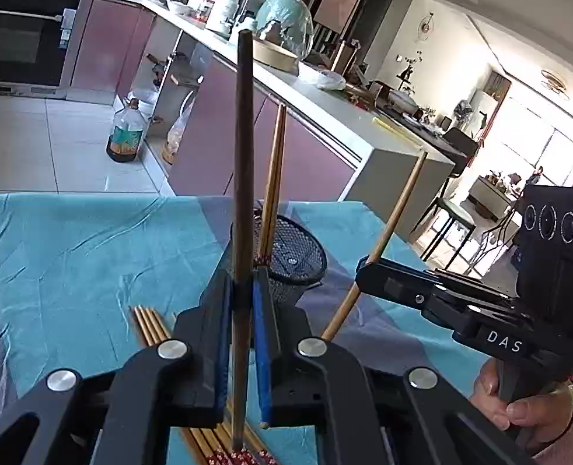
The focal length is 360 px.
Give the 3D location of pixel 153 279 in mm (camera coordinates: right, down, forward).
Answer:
(-127, 48, 331)

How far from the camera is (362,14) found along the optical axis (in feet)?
11.510

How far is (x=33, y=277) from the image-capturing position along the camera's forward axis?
0.832ft

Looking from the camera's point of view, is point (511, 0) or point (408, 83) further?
point (408, 83)

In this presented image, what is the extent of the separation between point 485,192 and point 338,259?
4.593m

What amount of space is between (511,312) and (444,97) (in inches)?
231.83

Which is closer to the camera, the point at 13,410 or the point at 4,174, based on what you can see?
the point at 13,410

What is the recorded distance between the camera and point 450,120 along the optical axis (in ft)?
17.014

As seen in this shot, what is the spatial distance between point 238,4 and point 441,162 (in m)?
1.237

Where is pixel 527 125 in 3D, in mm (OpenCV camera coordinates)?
(3967, -1539, 4664)

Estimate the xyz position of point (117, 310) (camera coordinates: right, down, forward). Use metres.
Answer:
(-0.143, 0.071, 0.282)

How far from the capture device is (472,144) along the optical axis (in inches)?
115.27

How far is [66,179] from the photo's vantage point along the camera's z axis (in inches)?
55.02

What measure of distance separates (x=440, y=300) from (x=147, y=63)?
2046mm

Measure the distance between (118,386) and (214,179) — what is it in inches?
50.30

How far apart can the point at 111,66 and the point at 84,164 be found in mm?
842

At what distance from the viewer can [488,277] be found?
3251 mm

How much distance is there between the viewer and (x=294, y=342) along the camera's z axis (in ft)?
0.291

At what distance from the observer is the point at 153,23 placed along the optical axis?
1.688m

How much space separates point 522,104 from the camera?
188.14 inches

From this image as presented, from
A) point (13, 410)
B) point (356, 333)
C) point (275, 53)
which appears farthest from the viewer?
point (275, 53)

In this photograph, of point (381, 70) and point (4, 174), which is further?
point (381, 70)

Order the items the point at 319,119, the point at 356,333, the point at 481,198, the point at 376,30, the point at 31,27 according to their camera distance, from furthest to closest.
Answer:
the point at 481,198, the point at 376,30, the point at 31,27, the point at 319,119, the point at 356,333
